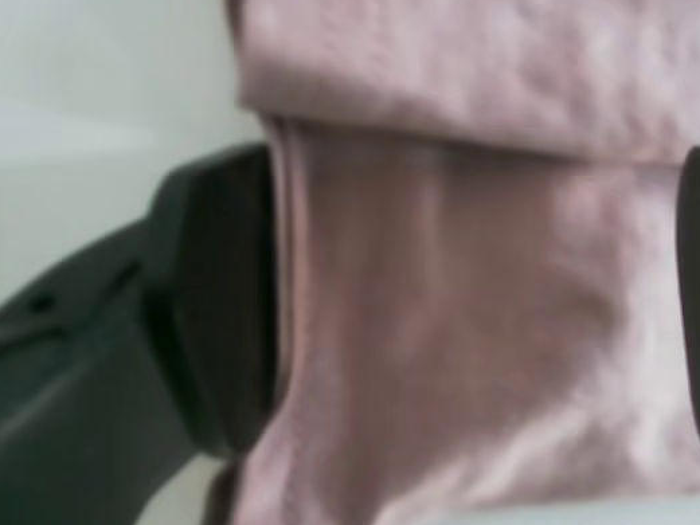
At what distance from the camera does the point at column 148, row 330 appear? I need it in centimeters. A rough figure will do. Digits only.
9

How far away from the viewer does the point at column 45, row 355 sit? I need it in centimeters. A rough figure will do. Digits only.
7

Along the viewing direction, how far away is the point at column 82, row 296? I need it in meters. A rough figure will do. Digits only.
0.08

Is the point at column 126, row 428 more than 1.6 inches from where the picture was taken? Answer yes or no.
yes

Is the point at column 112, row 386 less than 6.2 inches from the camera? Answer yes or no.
yes

